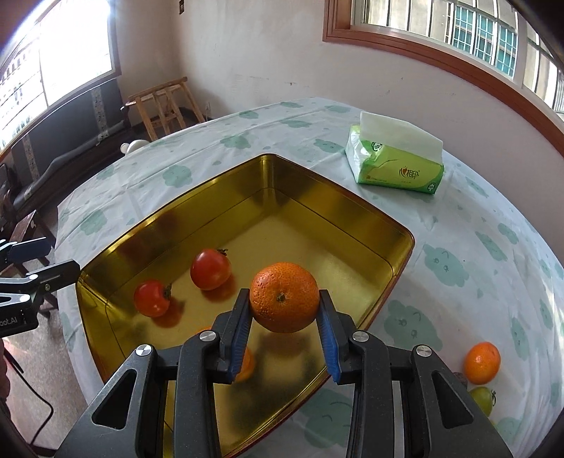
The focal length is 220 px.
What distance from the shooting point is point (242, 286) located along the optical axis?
178mm

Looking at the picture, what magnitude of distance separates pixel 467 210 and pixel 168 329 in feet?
1.390

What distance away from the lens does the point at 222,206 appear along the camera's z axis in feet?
0.733

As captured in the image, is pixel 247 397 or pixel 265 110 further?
pixel 265 110

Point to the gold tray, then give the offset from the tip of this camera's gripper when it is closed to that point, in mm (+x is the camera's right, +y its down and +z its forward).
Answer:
(338, 208), offset (51, -66, 72)

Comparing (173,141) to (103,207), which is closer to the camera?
(103,207)

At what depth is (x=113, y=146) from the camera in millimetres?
1406

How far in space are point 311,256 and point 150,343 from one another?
163 millimetres

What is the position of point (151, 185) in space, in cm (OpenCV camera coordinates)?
(-19.4, -7.9, 27.1)

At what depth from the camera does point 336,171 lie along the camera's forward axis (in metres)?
0.291

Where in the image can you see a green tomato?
(483,400)

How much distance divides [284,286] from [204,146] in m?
0.332

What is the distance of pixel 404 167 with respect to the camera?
0.786 ft

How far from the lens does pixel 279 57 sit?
0.833m

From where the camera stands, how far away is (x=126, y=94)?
1638 millimetres

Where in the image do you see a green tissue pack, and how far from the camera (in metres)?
(394,165), 0.241 metres

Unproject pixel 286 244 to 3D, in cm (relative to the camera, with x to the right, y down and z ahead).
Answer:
(0.3, 0.5, 20.6)

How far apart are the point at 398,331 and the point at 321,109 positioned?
1.744 feet

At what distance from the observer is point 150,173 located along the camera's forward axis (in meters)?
0.291

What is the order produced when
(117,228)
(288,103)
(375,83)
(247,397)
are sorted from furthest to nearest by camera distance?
(375,83)
(288,103)
(117,228)
(247,397)
